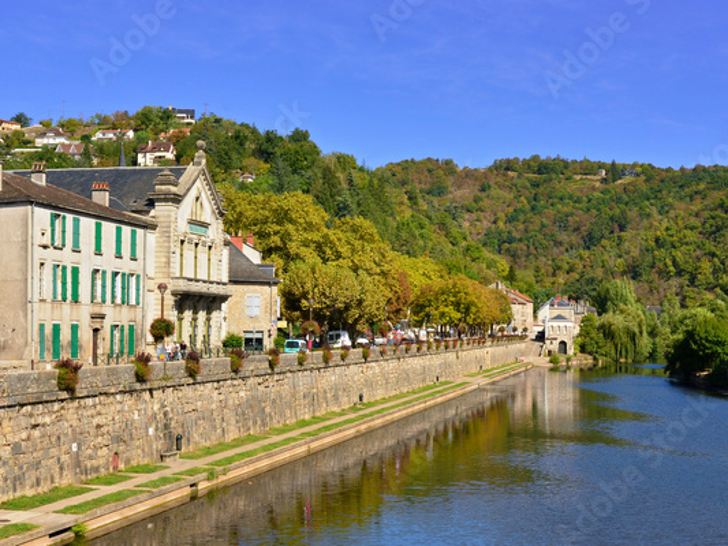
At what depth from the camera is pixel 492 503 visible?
38.4 m

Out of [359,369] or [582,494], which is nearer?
[582,494]

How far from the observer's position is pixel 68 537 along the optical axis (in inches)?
1058

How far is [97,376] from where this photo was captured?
33976mm

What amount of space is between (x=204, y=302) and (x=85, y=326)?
14.8m

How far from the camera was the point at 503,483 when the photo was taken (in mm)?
43002

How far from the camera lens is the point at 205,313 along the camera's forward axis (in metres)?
62.8

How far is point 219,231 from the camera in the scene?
209 feet

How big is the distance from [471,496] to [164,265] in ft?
78.3

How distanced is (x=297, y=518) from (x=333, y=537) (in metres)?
2.56

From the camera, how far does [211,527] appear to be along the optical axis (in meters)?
31.1

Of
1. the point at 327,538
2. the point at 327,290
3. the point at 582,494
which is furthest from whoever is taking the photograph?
the point at 327,290

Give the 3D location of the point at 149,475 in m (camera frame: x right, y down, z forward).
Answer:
(-7.11, 6.72, 35.12)

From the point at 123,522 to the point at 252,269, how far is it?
146ft

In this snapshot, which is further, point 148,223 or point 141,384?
point 148,223

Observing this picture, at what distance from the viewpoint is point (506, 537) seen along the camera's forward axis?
32.6m

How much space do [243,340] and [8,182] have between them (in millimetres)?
25373

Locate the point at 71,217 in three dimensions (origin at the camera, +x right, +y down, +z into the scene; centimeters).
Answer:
(-1289, -244, 4655)

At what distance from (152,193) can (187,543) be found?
32.0 meters

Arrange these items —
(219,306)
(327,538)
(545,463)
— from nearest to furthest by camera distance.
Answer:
(327,538) → (545,463) → (219,306)

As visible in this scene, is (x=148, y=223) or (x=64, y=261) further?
(x=148, y=223)

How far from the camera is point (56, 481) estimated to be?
3146cm

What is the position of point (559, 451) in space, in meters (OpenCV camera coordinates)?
(9.81, 8.98, 54.46)
